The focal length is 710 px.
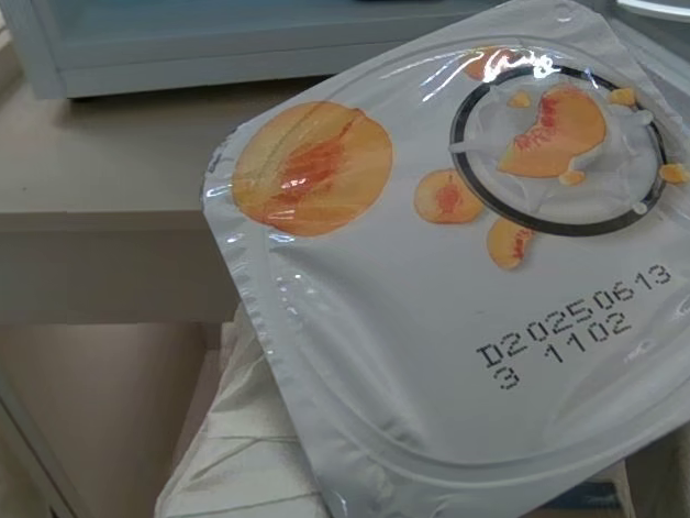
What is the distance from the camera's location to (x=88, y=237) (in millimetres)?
462

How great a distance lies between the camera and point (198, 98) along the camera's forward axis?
1.801ft

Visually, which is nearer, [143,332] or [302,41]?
[302,41]

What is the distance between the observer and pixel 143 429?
2.696ft

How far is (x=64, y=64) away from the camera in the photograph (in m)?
0.521

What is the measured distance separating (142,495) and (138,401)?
0.345 ft

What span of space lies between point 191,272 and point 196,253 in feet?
0.058

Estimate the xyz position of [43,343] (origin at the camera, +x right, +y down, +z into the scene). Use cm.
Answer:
(-25.2, 7.2, 62.9)

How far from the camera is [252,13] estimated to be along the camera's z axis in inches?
20.98

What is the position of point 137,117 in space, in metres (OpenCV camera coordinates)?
(-0.147, -0.101, 0.535)

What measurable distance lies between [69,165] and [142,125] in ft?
0.198

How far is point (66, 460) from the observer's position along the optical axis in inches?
26.25

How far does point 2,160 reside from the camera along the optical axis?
0.503 metres

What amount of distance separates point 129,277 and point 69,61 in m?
0.160

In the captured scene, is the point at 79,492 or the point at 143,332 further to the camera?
the point at 143,332

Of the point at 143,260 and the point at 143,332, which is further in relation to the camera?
the point at 143,332

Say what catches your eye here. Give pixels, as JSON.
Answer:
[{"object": "cup", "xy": [486, 274]}]

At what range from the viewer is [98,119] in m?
0.537
